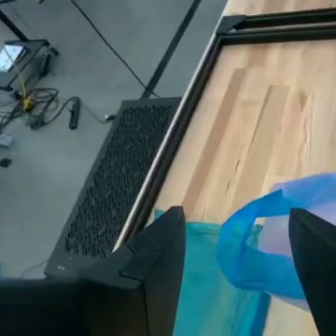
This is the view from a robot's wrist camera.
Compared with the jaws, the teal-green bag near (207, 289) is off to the left.
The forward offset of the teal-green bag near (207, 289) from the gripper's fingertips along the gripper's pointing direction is 24 cm.
